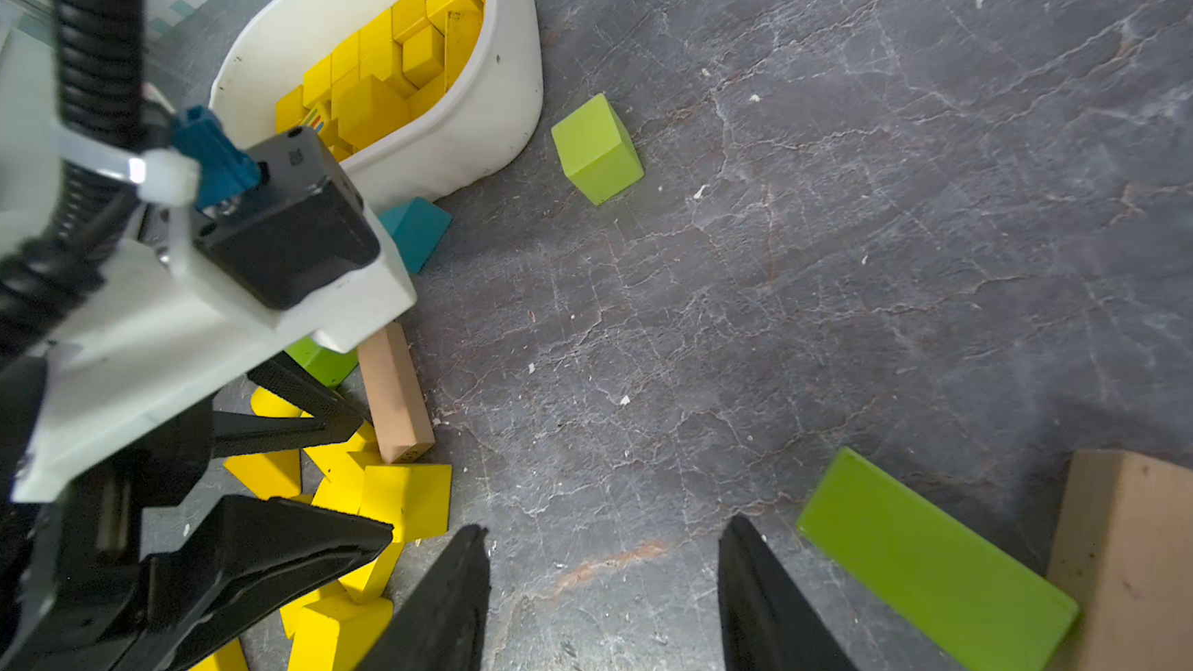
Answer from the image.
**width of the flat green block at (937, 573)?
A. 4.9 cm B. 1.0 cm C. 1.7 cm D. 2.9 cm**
D.

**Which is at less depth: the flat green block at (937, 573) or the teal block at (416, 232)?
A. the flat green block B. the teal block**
A.

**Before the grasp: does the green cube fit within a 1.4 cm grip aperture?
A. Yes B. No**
B.

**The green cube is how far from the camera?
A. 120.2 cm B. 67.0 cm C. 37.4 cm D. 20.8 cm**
D.

